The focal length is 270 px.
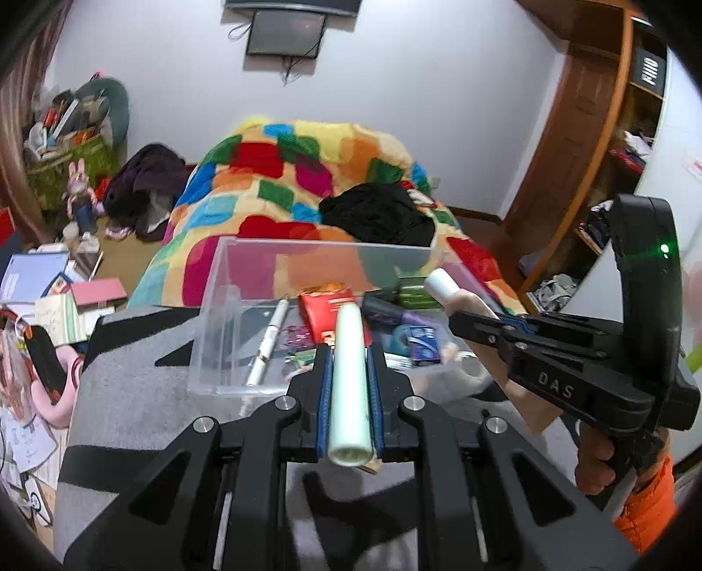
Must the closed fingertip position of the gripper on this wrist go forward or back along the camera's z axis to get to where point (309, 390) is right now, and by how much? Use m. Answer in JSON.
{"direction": "back", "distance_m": 0.046}

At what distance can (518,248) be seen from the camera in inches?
79.34

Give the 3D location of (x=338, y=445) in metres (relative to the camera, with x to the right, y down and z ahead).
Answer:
(-0.004, 0.048, 0.069)

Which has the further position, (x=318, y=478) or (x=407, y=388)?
(x=318, y=478)

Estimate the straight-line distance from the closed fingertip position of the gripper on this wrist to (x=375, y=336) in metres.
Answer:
0.14

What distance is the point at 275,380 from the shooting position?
212 mm

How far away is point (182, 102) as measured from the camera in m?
1.07

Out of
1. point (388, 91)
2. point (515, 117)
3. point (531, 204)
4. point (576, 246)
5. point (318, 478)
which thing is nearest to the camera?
point (318, 478)

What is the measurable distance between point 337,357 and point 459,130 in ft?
6.76

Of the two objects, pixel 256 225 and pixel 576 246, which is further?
pixel 576 246

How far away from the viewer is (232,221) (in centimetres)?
49.5

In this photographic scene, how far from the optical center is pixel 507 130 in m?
1.65

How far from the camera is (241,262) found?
0.25 metres

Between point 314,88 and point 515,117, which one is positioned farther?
point 515,117

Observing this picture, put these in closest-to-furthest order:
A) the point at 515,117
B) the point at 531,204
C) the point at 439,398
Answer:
the point at 439,398 → the point at 515,117 → the point at 531,204

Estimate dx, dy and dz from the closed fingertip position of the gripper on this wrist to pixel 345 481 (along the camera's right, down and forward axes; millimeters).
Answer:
(-4, 105, 23)

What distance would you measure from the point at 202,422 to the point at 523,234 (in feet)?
8.11

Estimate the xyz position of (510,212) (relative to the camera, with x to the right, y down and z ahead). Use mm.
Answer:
(1461, -649, 2109)

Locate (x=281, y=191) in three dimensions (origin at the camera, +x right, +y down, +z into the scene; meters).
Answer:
(-0.182, -0.238, 0.654)

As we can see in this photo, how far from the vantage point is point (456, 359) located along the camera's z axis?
0.24m

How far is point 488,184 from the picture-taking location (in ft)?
6.65

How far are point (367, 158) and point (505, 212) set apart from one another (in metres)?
2.00

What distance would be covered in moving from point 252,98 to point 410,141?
1.07 m

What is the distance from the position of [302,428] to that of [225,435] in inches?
0.92

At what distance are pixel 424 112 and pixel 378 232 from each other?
4.599 feet

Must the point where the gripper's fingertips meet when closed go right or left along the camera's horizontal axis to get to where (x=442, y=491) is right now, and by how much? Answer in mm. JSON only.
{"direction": "right", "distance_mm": 19}

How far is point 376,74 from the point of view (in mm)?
1255
